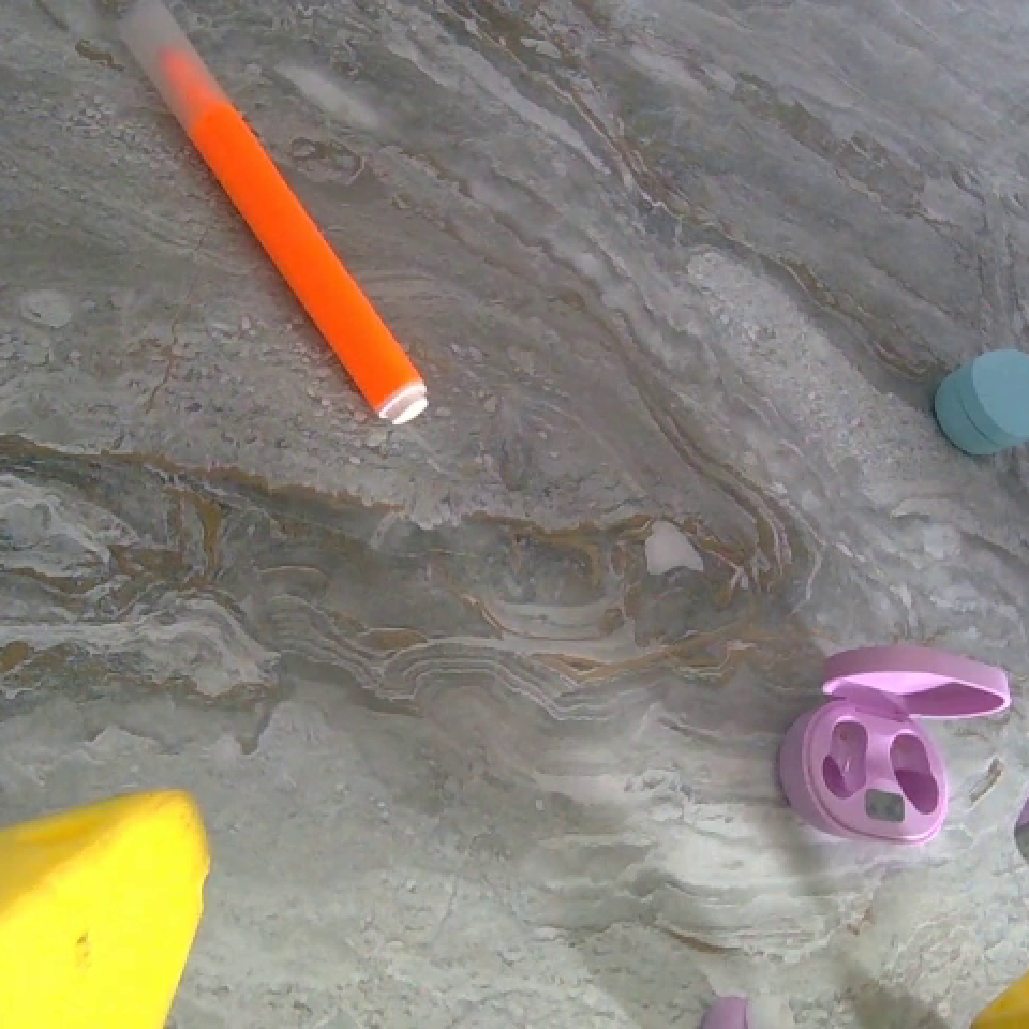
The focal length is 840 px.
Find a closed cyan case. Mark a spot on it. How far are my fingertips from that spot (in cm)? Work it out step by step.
Where the fingertips would meet: pixel (620, 832), depth ≈ 9.3 cm
Closed cyan case: pixel (995, 401), depth ≈ 34.7 cm
Forward = object depth - fingertip depth = 34.7 - 9.3 = 25.4 cm
Right of the fingertips ≈ 15.9 cm
Down from the fingertips ≈ -8.2 cm
Distance = √(forward² + right² + down²) = √(25.4² + 15.9² + (-8.2)²) = 31.1 cm
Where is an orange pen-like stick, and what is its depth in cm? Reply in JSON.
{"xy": [288, 226], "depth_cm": 22.7}
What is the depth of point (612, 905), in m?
0.219
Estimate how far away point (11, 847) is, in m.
0.077
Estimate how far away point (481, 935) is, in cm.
20.0
